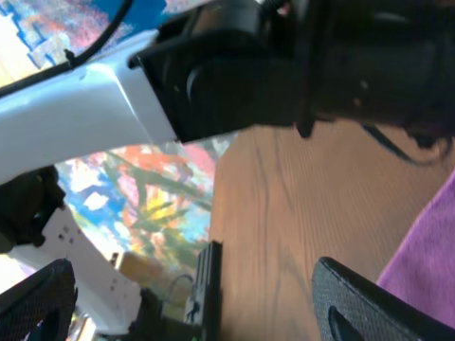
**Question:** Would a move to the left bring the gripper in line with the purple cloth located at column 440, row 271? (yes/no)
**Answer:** no

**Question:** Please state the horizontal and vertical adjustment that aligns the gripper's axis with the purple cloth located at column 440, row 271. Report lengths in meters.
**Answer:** right: 0.193 meters and down: 0.099 meters

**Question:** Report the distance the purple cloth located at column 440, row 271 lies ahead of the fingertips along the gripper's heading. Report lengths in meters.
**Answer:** 0.111 meters

